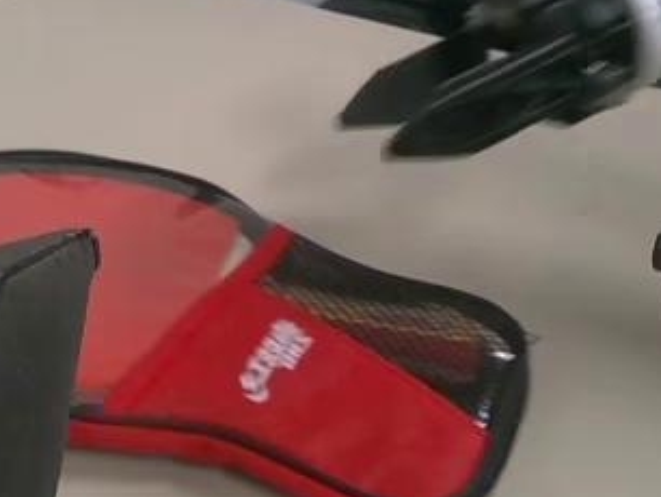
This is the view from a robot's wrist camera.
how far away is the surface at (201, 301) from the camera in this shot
The depth is 34.3 centimetres.
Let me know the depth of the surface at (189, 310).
Maybe 33.9 centimetres.
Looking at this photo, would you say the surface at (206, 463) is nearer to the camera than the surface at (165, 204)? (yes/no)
Yes
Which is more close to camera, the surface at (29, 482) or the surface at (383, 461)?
Closer: the surface at (29, 482)
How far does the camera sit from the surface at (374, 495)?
It's about 27.3 centimetres away.
